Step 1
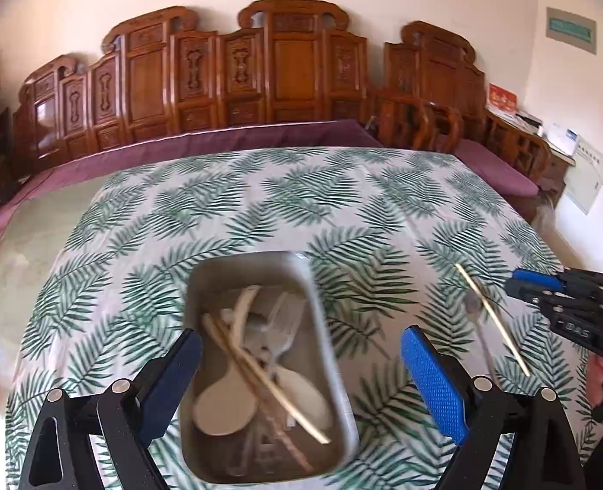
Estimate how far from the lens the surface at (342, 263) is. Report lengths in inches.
13.3in

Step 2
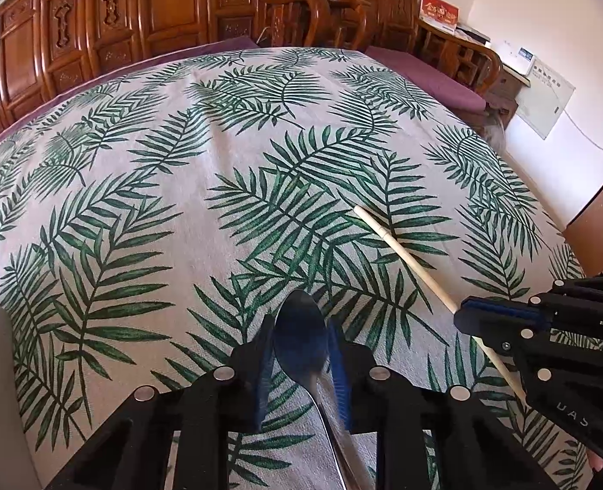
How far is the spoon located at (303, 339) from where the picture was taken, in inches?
4.7in

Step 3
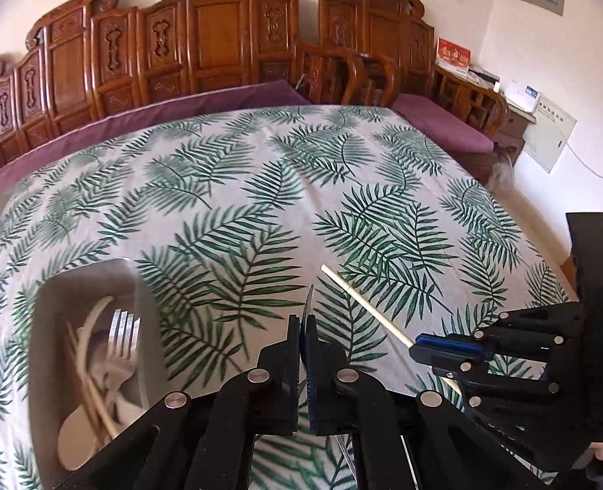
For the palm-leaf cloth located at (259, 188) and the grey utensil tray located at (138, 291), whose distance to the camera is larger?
The palm-leaf cloth

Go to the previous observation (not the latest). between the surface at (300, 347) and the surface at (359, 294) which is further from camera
The surface at (359, 294)

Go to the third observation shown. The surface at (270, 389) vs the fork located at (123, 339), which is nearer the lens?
The surface at (270, 389)

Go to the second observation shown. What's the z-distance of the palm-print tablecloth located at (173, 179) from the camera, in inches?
7.1in

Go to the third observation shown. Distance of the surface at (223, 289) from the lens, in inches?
9.5in

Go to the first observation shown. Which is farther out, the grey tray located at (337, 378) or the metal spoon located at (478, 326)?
The metal spoon

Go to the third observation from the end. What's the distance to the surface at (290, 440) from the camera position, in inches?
7.1in

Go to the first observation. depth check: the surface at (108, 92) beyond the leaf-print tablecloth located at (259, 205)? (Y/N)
Y

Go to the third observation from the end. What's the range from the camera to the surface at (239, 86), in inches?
41.1in

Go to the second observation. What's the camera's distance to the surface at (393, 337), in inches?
5.2in

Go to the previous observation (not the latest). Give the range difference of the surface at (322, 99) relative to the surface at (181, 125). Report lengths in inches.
2.1in

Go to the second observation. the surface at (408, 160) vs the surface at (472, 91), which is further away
The surface at (472, 91)

